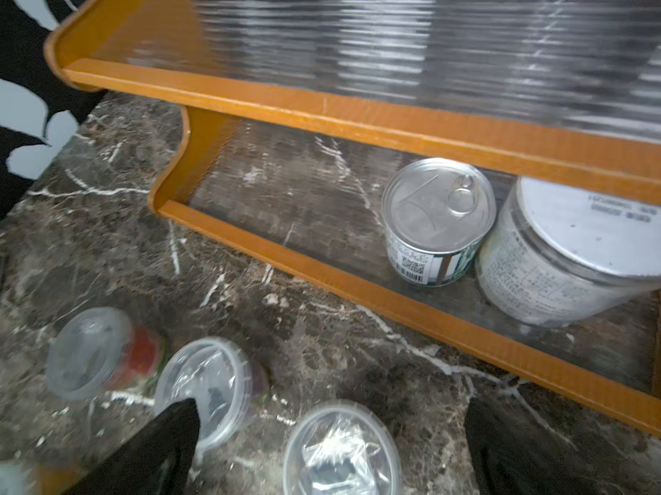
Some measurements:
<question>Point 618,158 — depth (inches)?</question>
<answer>About 3.9 inches from the camera.</answer>
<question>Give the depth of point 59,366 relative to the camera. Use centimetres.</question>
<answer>Depth: 22.3 centimetres.</answer>
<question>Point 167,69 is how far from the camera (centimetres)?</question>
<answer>It's about 20.5 centimetres away.</answer>
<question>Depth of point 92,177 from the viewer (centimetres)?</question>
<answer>The depth is 43.1 centimetres.</answer>
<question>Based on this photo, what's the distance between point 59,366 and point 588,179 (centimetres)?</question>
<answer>The distance is about 35.6 centimetres.</answer>
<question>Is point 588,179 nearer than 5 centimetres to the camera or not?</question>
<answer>no</answer>
